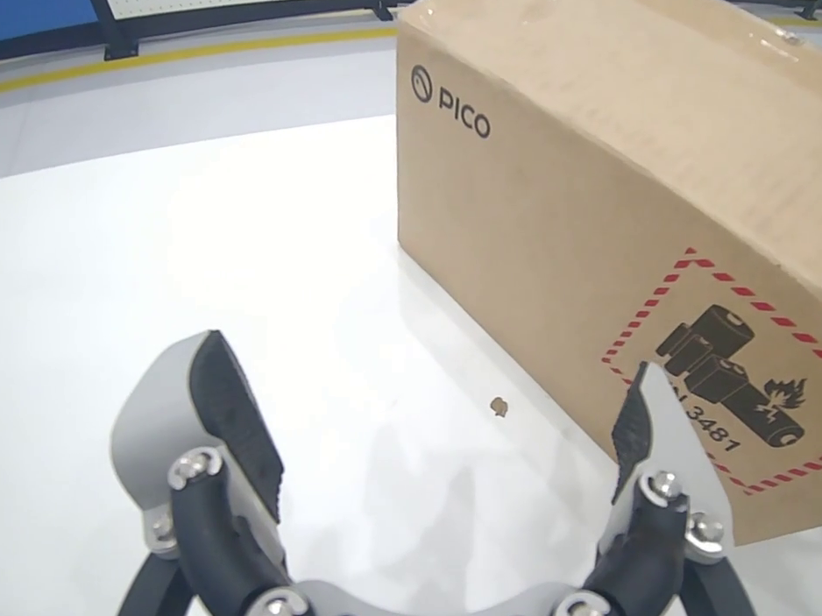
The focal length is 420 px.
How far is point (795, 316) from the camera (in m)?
0.138
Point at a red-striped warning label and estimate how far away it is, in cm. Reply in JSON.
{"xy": [760, 397], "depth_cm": 16.3}
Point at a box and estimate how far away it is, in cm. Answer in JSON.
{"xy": [648, 230], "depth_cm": 16.6}
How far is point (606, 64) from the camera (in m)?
0.181
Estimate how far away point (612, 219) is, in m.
0.177
